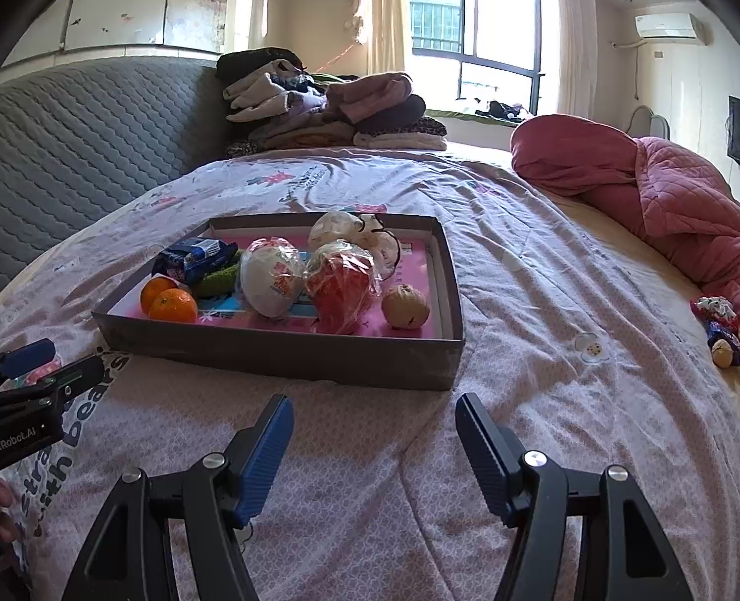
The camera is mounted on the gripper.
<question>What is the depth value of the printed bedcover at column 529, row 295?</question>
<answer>25.5 centimetres</answer>
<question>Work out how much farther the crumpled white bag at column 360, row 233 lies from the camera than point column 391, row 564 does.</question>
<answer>17.0 centimetres</answer>
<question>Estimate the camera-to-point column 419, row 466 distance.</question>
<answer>12.6 centimetres</answer>
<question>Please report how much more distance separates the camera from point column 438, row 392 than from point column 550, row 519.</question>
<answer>12.2 centimetres</answer>
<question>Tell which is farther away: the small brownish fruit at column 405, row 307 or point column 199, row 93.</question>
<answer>point column 199, row 93</answer>
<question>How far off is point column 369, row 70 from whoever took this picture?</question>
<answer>209.6 centimetres</answer>
